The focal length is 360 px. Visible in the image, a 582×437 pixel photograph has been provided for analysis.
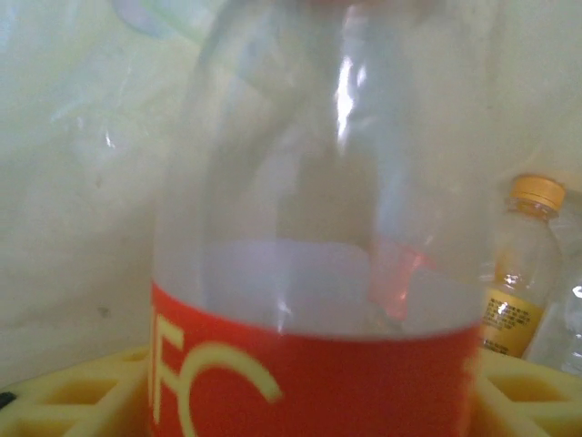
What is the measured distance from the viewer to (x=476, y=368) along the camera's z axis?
71 millimetres

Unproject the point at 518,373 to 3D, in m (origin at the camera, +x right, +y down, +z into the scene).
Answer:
(0.045, 0.030, 0.070)

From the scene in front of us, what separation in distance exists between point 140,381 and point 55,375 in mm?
18

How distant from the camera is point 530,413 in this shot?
0.06m

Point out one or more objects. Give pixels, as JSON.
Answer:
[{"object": "orange-capped bottle", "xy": [526, 265]}, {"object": "red-banded bottle", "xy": [314, 273]}, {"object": "liner", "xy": [73, 182]}]

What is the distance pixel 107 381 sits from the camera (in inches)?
2.73

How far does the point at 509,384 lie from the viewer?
0.07 meters

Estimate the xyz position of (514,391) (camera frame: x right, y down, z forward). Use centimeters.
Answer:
(4.5, 3.4, 7.1)

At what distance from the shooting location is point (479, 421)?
0.200 ft

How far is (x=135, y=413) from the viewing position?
0.06m

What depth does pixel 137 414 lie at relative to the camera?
6.3cm

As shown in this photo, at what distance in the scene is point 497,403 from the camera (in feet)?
0.19
